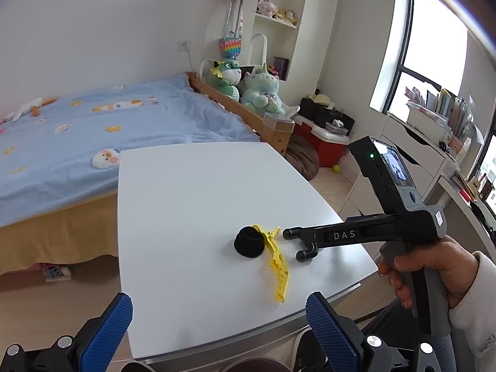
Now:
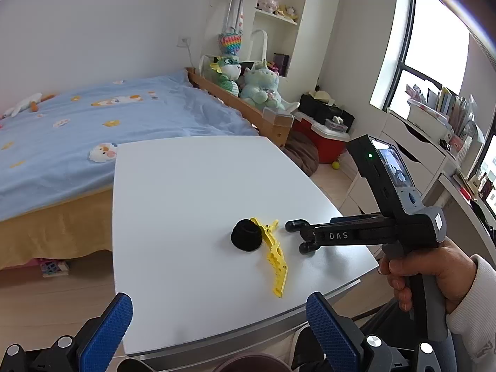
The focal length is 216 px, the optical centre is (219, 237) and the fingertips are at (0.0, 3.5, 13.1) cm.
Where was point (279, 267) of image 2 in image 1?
[281, 273]
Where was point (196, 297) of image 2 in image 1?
[200, 302]
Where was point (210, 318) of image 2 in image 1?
[213, 322]
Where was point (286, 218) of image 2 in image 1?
[285, 225]
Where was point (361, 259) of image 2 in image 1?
[360, 265]
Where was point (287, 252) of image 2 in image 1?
[288, 258]
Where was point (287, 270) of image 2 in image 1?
[289, 276]
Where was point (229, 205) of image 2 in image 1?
[231, 212]
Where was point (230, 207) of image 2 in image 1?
[232, 214]
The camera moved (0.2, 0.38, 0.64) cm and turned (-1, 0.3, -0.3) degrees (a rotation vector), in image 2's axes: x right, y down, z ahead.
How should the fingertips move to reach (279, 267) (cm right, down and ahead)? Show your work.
Match in image 1: (281, 273)
Lens distortion: small
Corrected for the turn = (281, 273) rotated by (1, -0.3, 0.3) degrees = (279, 269)
Shift in y = 269 − 267 = 2 px, too small to triangulate
Estimated depth ≈ 22.2 cm
Right of the camera ≈ 6.4 cm
Down from the camera ≈ 3.3 cm
Offset = (right, down, depth) − fingertips = (6.4, 3.3, 22.2) − (0.0, 3.5, 13.1) = (6.4, -0.2, 9.1) cm
Is that point where the fingertips would close? no
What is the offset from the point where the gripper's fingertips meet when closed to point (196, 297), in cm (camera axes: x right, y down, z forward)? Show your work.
Match in image 1: (200, 302)
Lens distortion: small
Corrected for the turn = (200, 302) rotated by (1, -0.3, 0.3) degrees = (199, 298)
Shift in x = 199 − 196 = 3 px, too small to triangulate
Estimated depth ≈ 20.1 cm
Right of the camera ≈ -2.2 cm
Down from the camera ≈ 5.8 cm
Offset = (right, down, depth) − fingertips = (-2.2, 5.8, 20.1) − (0.0, 3.5, 13.1) = (-2.2, 2.3, 7.0) cm
Is that point where the fingertips would close? no
